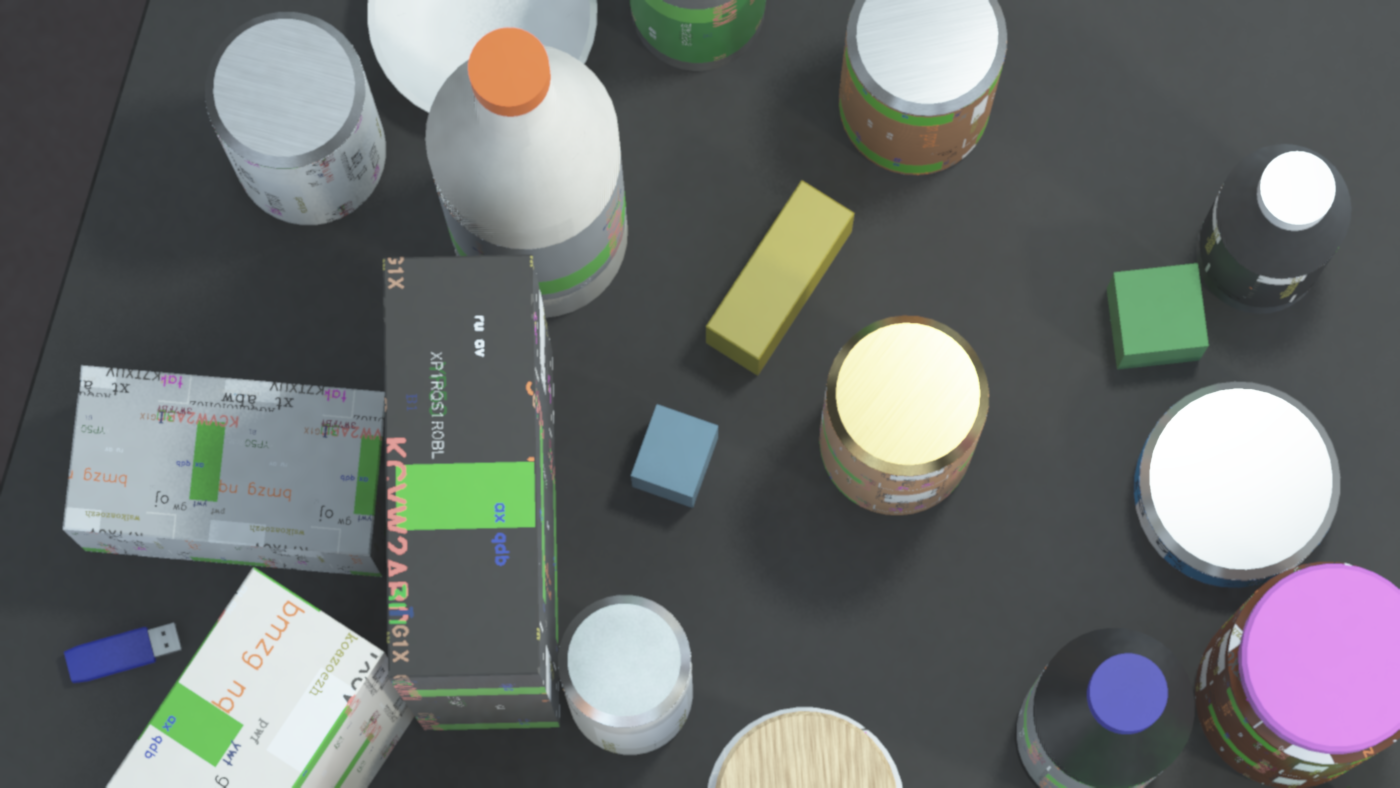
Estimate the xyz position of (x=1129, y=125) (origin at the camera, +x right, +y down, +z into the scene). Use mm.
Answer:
(188, -117, 1941)

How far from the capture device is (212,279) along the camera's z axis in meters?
1.93

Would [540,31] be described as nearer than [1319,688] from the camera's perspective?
No

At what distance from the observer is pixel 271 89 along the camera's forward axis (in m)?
1.82

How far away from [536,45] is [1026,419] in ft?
1.22

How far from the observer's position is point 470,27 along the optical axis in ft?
6.38

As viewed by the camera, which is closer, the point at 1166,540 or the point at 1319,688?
the point at 1319,688

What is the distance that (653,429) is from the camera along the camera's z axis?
1886 mm

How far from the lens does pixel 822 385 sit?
1.92 meters

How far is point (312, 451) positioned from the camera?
6.061 ft

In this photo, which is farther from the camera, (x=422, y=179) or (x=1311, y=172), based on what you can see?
(x=422, y=179)

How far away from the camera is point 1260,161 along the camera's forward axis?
183.2cm

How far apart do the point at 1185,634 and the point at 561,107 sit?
39.2 centimetres

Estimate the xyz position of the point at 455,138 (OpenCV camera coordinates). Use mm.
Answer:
(-95, -99, 1721)

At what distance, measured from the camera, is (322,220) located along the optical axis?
1924mm

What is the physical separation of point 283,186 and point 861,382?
0.26 metres

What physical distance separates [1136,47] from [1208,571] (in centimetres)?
23.9
